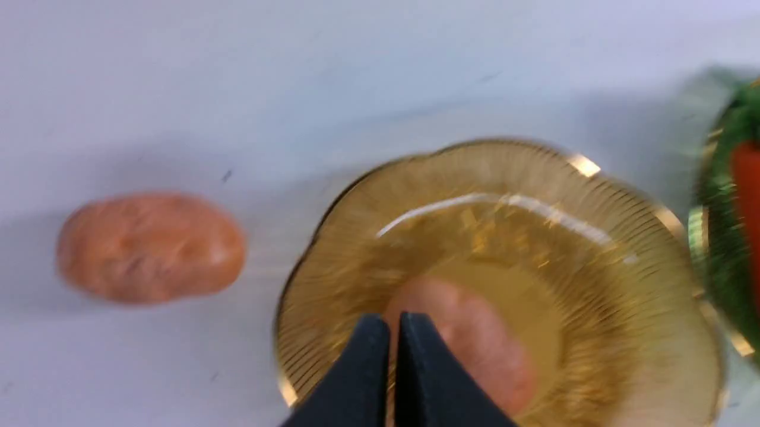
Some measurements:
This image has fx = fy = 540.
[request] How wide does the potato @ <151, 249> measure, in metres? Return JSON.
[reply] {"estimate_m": 0.06}
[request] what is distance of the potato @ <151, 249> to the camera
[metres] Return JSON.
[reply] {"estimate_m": 0.26}
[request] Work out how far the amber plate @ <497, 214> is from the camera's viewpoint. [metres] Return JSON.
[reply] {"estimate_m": 0.32}
